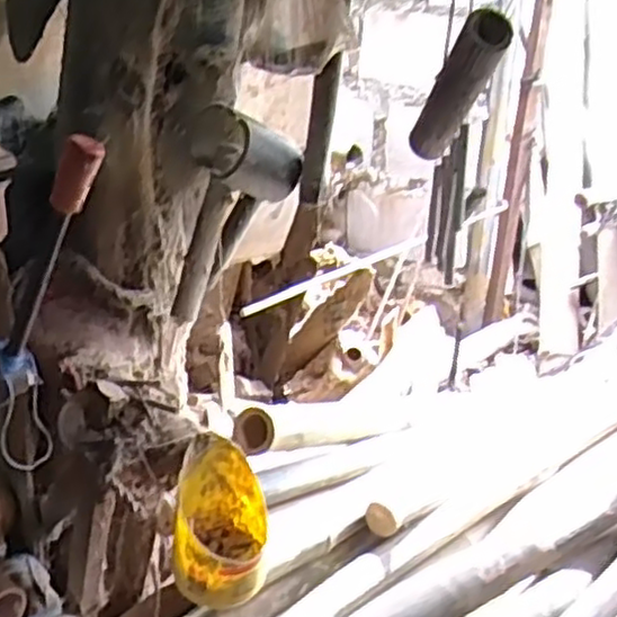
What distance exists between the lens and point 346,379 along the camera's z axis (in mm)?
1507

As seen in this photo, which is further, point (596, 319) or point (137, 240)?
point (596, 319)

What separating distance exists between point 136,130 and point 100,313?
212 mm

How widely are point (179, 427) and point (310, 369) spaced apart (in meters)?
0.765

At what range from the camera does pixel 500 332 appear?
2.459 metres

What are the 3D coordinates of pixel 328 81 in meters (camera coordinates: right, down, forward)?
(0.020, -0.236, 0.810)

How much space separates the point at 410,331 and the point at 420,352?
51 mm

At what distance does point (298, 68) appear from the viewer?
2.606ft

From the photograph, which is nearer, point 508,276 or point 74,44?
point 74,44

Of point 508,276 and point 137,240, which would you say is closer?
point 137,240

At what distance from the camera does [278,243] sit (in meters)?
1.498

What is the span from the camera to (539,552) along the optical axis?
0.904 meters

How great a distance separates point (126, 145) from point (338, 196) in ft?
5.015

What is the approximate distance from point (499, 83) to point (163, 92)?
4.317 ft

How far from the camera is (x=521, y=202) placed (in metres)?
2.101

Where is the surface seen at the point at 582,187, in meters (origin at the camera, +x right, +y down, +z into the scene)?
(0.814, -0.360, 2.322)

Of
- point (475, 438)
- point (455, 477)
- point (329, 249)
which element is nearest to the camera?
point (455, 477)

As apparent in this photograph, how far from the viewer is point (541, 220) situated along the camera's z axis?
7.614 feet

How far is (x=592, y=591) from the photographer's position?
0.904 meters

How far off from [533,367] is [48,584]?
1639mm

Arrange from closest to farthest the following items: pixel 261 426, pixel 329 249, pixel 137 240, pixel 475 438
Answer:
pixel 137 240 < pixel 261 426 < pixel 475 438 < pixel 329 249

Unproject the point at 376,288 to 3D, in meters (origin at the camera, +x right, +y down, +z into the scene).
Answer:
(0.191, -0.056, 2.197)

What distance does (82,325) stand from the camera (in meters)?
0.880
